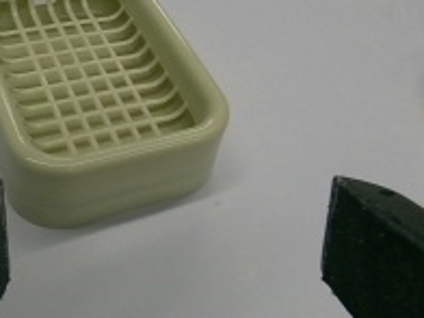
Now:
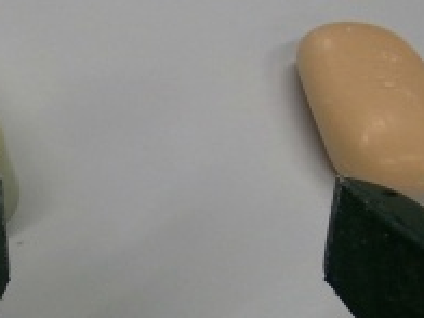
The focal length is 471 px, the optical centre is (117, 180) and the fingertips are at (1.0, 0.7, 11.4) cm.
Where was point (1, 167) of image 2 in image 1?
[223, 131]
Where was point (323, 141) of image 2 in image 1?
out of view
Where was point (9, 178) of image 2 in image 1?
[218, 144]
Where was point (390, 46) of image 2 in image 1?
out of view
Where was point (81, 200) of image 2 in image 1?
[266, 176]
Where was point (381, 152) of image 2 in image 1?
out of view
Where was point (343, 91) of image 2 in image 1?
out of view
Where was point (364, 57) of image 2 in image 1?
out of view
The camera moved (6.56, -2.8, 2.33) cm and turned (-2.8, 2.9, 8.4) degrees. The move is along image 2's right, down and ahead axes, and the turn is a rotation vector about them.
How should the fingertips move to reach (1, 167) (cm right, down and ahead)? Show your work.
In image 1: (223, 131)
Lens distortion: small
Without the rotation = (223, 131) rotated by (2.8, -2.9, -8.4) degrees = (189, 95)
Shift in x = 189 − 1 = 188 px
Pixels from centre = 189 − 117 = 72 px
Depth = (focal length × move right − pixels from centre × move ahead) ÷ shift = (471 × 6.56 − 72 × 2.33) ÷ 188 = (3089.76 − 167.76) ÷ 188 = 2922 ÷ 188 = 15.5 cm
Right of the camera = (x − centre x) × depth ÷ focal length = (1 − 117) × 15.5 ÷ 471 = -3.8 cm
Down from the camera = (y − centre y) × depth ÷ focal length = (167 − 180) × 15.5 ÷ 471 = -0.4 cm
From the fingertips = (right, down, depth) − fingertips = (-3.8, -0.4, 15.5) − (1.0, 0.7, 11.4) = (-4.8, -1.1, 4.1) cm
Is that point where the fingertips would close? no
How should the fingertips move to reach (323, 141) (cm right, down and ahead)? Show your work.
In image 1: out of view, so can't triangulate
Depth by eye ≈ 19.4 cm
Right of the camera = (x − centre x) × depth ÷ focal length = (323 − 117) × 19.4 ÷ 471 = 8.5 cm
Down from the camera = (y − centre y) × depth ÷ focal length = (141 − 180) × 19.4 ÷ 471 = -1.6 cm
From the fingertips = (right, down, depth) − fingertips = (8.5, -1.6, 19.4) − (1.0, 0.7, 11.4) = (7.5, -2.3, 8.0) cm
Is that point where the fingertips would close? no
